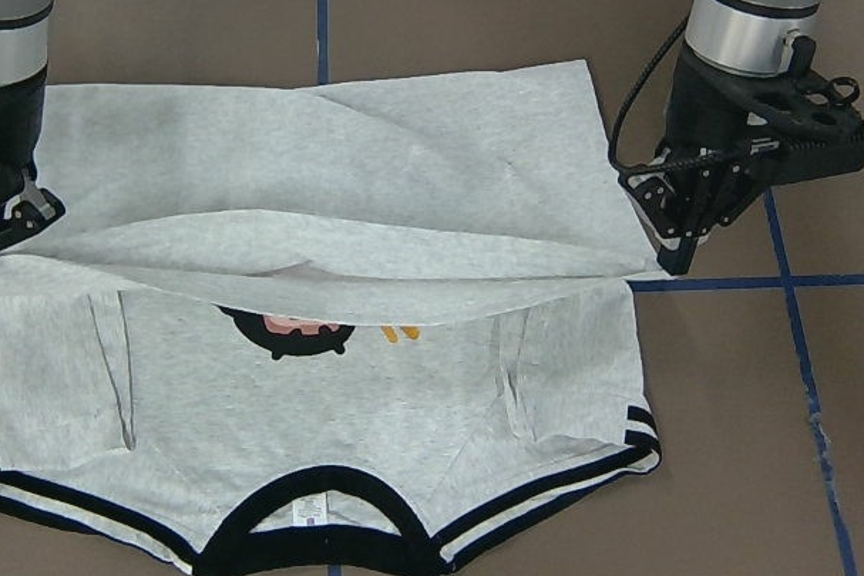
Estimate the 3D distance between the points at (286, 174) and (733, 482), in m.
0.45
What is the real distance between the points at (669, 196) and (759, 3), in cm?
17.1
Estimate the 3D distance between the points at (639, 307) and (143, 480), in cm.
42.7
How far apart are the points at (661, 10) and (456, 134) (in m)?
0.25
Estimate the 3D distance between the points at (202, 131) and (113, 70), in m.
0.12
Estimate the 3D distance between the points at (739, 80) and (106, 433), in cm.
53.6
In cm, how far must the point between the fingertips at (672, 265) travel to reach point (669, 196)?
6.6
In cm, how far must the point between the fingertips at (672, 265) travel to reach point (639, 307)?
9.3
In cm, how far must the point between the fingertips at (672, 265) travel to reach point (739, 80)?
18.5
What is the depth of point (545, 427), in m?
0.78
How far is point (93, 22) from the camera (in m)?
0.94
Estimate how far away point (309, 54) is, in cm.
93.0
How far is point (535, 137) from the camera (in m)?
0.90
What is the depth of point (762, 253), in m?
0.87
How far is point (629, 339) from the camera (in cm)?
81.2
